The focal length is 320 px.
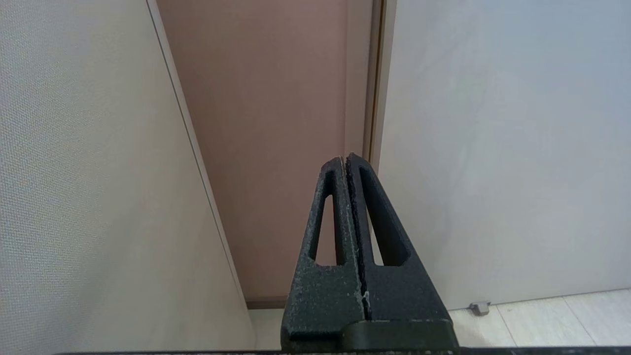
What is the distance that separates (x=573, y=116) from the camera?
0.502 metres

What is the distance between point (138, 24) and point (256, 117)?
0.236 metres

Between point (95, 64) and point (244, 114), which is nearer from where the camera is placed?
point (95, 64)

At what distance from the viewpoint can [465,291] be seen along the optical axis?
0.768m

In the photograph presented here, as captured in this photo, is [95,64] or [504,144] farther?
[504,144]

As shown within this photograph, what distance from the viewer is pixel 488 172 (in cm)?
56.0

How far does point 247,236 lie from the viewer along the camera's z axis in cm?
72.4

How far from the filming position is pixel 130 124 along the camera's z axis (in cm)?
31.7

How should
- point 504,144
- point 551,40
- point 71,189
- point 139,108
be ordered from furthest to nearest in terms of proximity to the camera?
point 504,144, point 551,40, point 139,108, point 71,189

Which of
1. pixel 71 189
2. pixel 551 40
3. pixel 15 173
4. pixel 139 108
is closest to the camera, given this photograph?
pixel 15 173

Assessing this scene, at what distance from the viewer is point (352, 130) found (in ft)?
1.841

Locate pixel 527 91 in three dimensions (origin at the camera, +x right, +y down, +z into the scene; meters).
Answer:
(0.317, -0.135, 0.474)

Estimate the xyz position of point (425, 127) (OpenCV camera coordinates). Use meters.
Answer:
(0.172, -0.085, 0.504)

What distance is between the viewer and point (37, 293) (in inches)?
7.84

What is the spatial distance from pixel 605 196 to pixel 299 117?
23.65 inches

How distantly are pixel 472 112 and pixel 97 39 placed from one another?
48.1 cm

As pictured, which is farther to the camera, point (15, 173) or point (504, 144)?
point (504, 144)

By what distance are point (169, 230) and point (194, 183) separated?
0.106 metres

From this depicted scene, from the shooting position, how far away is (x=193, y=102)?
1.762 ft

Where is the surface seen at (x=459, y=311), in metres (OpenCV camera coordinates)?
(0.366, 0.330, 0.809)

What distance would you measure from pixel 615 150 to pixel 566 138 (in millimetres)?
101

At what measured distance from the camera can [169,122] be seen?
0.404 meters

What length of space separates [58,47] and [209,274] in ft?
1.232
